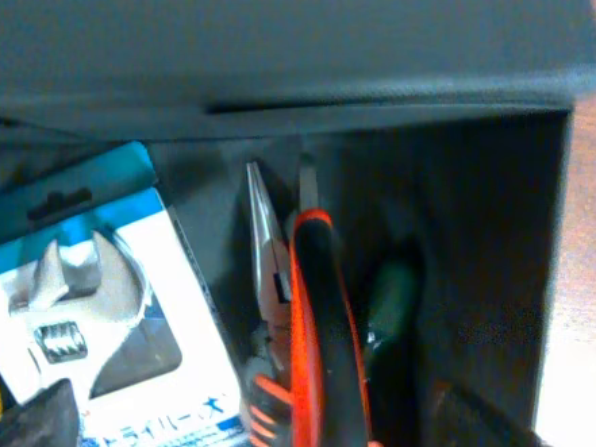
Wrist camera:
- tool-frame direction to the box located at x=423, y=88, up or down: up
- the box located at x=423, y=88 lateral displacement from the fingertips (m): 0.030 right
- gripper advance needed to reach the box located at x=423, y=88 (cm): 1.2
